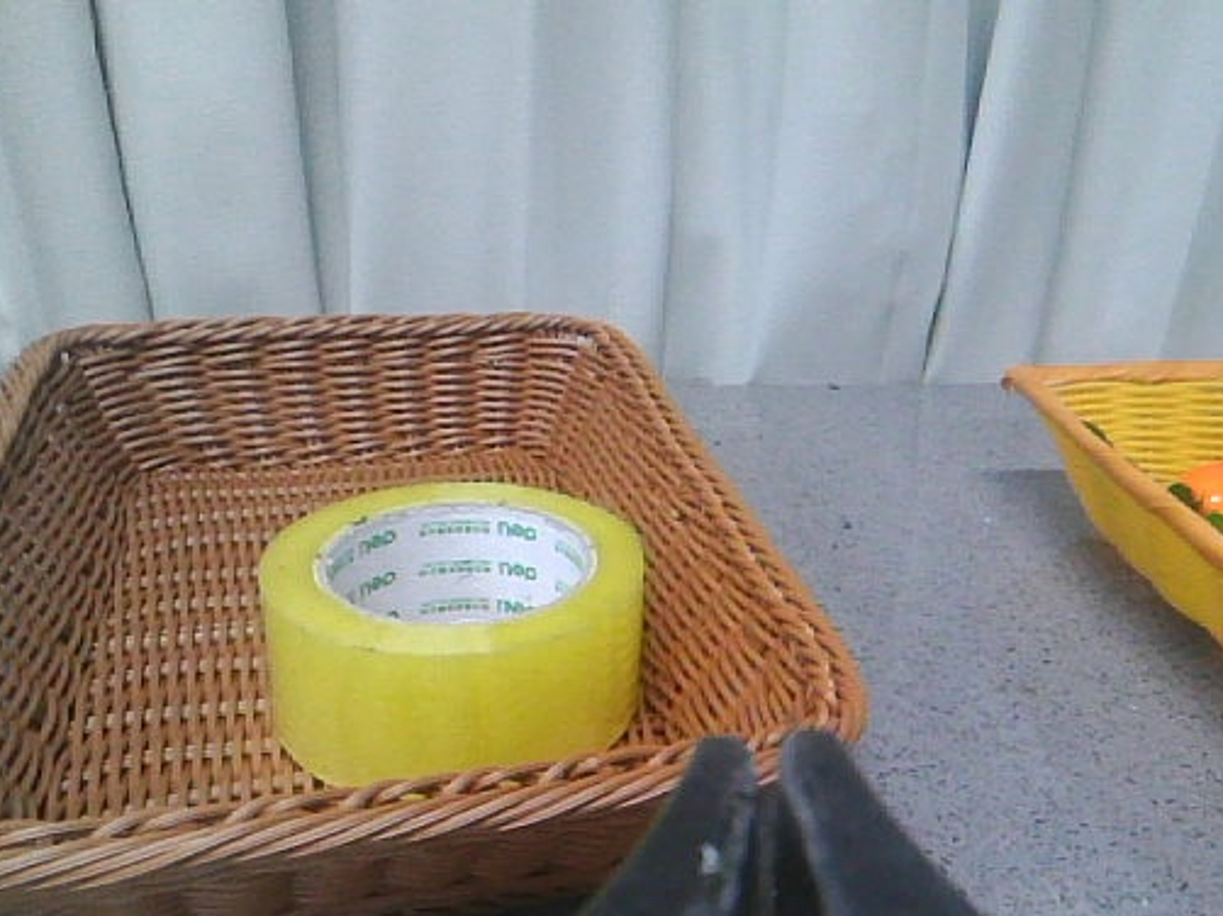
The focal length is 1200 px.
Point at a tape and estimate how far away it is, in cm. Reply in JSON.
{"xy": [439, 583], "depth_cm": 39.6}
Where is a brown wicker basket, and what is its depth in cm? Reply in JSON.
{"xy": [159, 839], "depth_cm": 23.9}
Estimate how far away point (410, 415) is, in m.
0.54
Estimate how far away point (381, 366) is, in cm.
52.9
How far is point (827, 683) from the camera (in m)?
0.31
